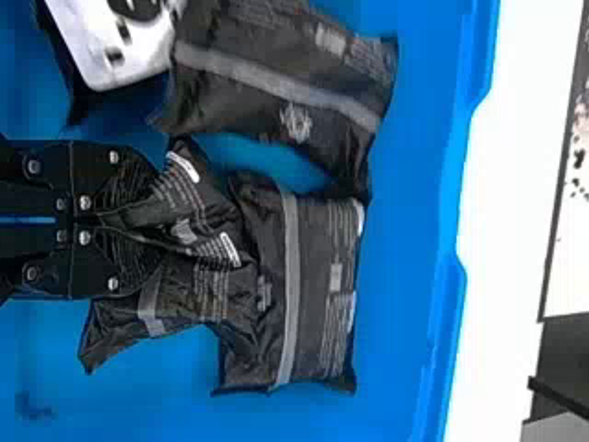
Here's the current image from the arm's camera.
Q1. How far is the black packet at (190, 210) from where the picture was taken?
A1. approx. 0.178 m

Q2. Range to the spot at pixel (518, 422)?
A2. approx. 0.369 m

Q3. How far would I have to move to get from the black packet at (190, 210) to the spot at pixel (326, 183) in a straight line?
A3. approx. 0.092 m

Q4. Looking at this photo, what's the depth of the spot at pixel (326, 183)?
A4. approx. 0.241 m

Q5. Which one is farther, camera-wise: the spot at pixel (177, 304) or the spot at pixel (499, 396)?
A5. the spot at pixel (499, 396)

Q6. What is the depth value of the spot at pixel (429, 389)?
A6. approx. 0.213 m

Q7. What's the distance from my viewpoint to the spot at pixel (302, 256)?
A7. approx. 0.205 m

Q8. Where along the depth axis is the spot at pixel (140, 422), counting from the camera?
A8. approx. 0.205 m

